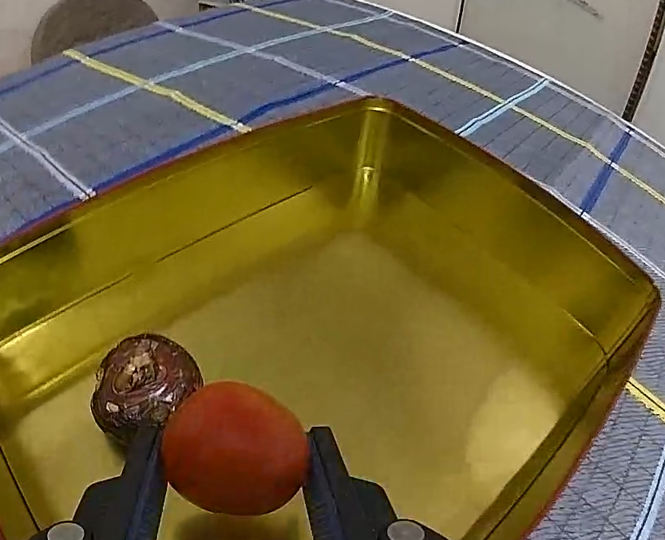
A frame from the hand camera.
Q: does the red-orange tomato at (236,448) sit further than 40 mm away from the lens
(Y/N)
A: Y
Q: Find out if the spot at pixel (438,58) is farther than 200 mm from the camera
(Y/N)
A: Y
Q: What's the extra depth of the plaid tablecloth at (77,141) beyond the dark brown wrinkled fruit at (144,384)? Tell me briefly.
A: I'd say 140 mm.
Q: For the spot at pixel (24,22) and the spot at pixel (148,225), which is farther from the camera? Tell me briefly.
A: The spot at pixel (24,22) is more distant.
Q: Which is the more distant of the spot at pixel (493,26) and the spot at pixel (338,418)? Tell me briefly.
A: That's the spot at pixel (493,26).
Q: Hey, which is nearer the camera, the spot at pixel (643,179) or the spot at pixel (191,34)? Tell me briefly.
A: That's the spot at pixel (643,179).
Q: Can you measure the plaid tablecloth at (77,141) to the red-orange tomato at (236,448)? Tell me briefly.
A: It's about 265 mm.
